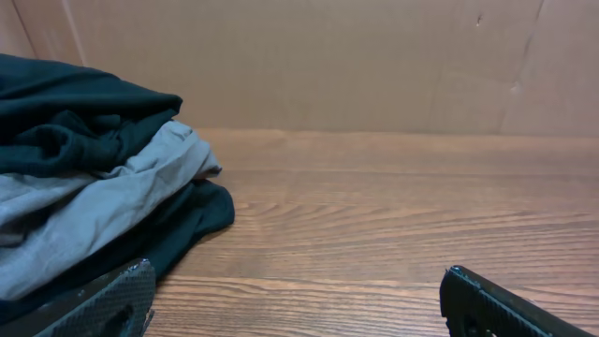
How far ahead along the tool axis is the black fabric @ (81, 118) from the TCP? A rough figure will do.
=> 7 inches.
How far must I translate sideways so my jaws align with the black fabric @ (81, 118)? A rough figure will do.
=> Left 7 inches.
